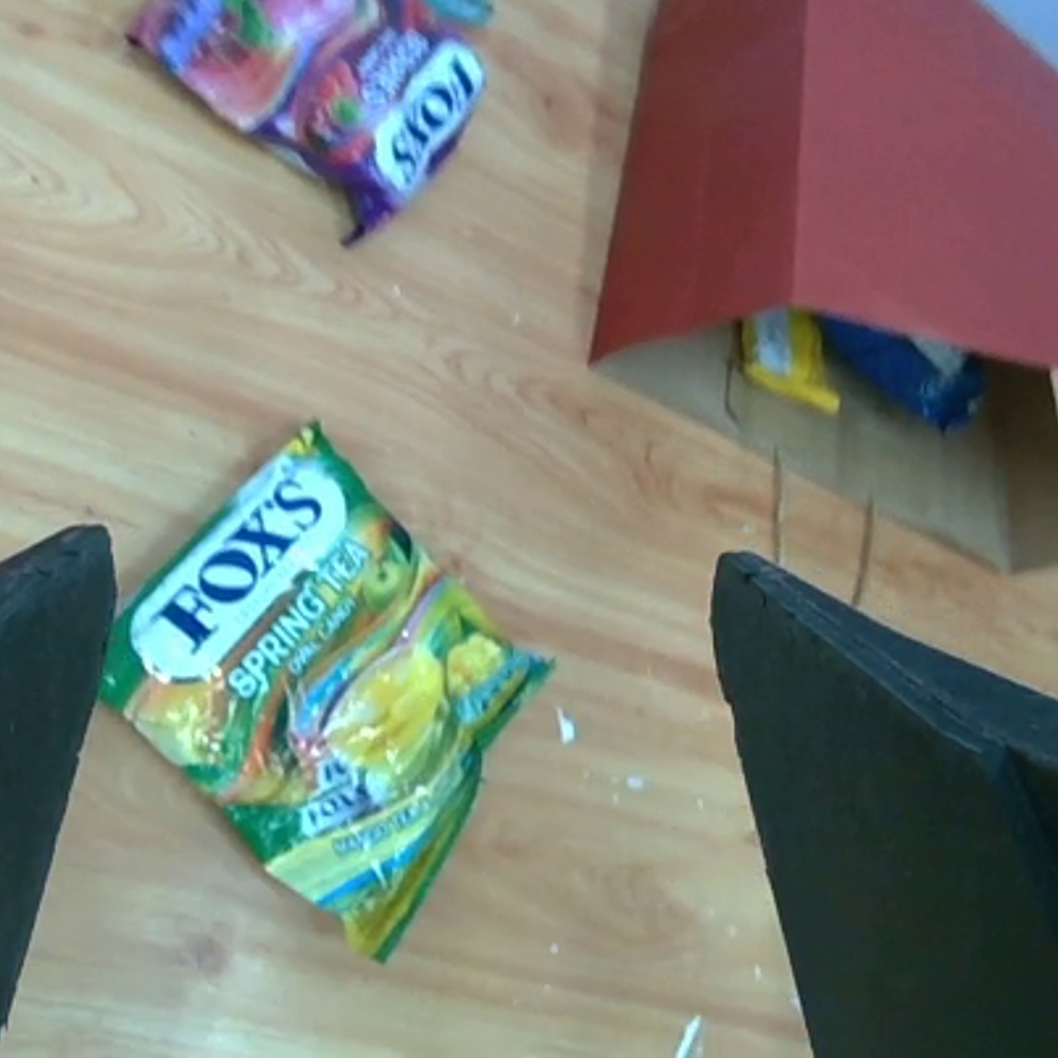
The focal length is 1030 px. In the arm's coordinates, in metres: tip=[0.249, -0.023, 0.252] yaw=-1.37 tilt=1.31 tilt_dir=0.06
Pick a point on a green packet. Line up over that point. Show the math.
Green packet: at (325, 677)
Where the gripper would land: (80, 732)
Offset right in the image ≈ 0.076 m
Offset up in the image ≈ 0.022 m
Image right, in the arm's axes = (cos(yaw), sin(yaw)) = (cos(-1.37), sin(-1.37)) = (0.199, -0.980)
Image up, in the arm's axes = (-sin(yaw), cos(yaw)) = (0.980, 0.199)
Move = offset right · image right + offset up · image up = 0.076 · (0.199, -0.980) + 0.022 · (0.980, 0.199) = (0.037, -0.070) m
New position = tip + move = (0.249, -0.023) + (0.037, -0.070) = (0.286, -0.093) m
Length of the move = √(0.037² + (-0.070)²) = 0.079 m
Already lined up (within 0.02 m)? 0.079 ≥ 0.02, so no
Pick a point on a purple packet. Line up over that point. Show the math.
Purple packet: at (306, 43)
Where the gripper would land: (80, 732)
Offset right in the image ≈ 0.044 m
Offset up in the image ≈ 0.284 m
Image right, in the arm's axes = (cos(yaw), sin(yaw)) = (cos(-1.37), sin(-1.37)) = (0.199, -0.980)
Image up, in the arm's axes = (-sin(yaw), cos(yaw)) = (0.980, 0.199)
Move = offset right · image right + offset up · image up = 0.044 · (0.199, -0.980) + 0.284 · (0.980, 0.199) = (0.287, 0.013) m
New position = tip + move = (0.249, -0.023) + (0.287, 0.013) = (0.536, -0.010) m
Length of the move = √(0.287² + 0.013²) = 0.287 m
Already lined up (within 0.02 m)? 0.287 ≥ 0.02, so no
